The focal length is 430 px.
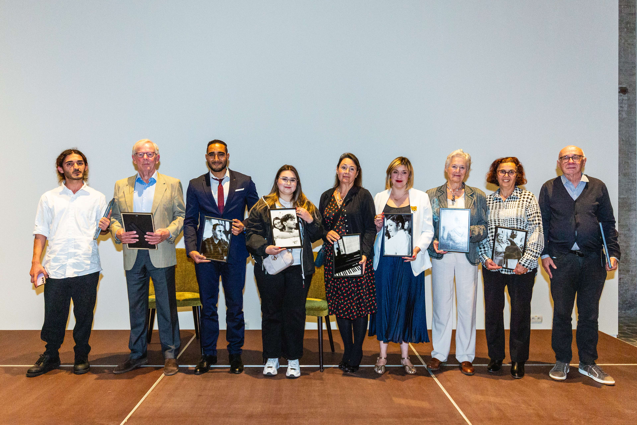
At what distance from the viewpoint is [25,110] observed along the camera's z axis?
499cm

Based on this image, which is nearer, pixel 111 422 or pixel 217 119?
pixel 111 422

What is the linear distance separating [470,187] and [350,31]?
247cm

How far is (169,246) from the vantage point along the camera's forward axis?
12.2 ft

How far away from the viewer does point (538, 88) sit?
5090mm

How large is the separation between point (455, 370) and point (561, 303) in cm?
105

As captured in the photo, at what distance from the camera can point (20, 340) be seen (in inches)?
183

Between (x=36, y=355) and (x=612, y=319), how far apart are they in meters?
6.29

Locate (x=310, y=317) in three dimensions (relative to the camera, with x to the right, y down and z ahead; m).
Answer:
(-0.10, 1.23, 5.04)

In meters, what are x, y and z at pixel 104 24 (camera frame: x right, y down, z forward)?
(-2.48, -2.18, 4.98)

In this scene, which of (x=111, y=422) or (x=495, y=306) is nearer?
(x=111, y=422)

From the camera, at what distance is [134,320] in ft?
12.2

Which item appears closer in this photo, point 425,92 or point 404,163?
point 404,163

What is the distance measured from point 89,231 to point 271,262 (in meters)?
1.65

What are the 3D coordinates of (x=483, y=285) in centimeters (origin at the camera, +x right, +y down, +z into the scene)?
(168, 74, 436)

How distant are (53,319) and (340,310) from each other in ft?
8.03

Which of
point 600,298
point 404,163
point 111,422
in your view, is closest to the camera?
point 111,422

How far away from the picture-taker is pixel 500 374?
3.65m

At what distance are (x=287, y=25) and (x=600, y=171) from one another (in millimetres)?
4067

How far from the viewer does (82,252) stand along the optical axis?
12.0 ft

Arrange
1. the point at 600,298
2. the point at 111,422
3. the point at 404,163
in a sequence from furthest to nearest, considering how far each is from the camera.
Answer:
the point at 600,298 > the point at 404,163 > the point at 111,422

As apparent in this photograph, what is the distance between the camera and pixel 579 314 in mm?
3633

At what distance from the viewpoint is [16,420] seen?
2.89 meters
